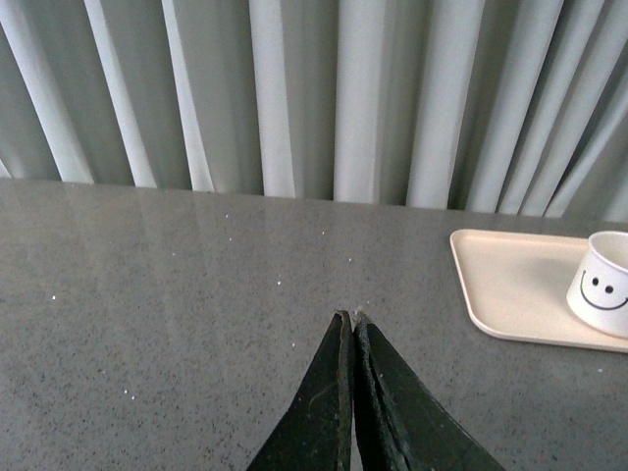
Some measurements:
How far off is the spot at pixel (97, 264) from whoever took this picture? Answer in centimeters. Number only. 52.9
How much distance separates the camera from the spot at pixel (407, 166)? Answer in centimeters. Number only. 68.2
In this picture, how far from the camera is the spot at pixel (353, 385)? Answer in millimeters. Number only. 83
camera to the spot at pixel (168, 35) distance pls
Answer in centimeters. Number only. 58.7
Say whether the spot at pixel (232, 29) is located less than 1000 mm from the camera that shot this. Yes.
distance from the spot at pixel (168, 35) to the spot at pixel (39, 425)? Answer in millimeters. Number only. 534
